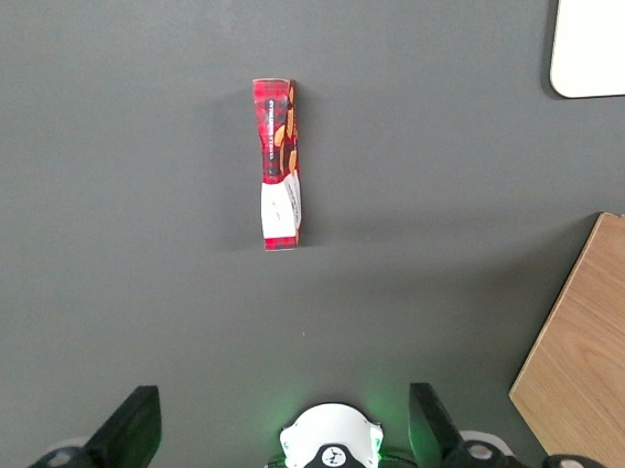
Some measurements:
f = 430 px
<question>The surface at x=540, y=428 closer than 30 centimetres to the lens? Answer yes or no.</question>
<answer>no</answer>
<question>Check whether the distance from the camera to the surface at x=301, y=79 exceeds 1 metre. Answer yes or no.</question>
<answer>no</answer>
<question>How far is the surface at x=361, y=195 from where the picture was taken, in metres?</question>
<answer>0.644 metres</answer>
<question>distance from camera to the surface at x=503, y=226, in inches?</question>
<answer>25.9 inches</answer>
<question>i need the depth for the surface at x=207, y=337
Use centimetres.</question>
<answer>71.7 centimetres</answer>
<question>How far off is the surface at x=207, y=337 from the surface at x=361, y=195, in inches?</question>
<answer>13.8 inches</answer>
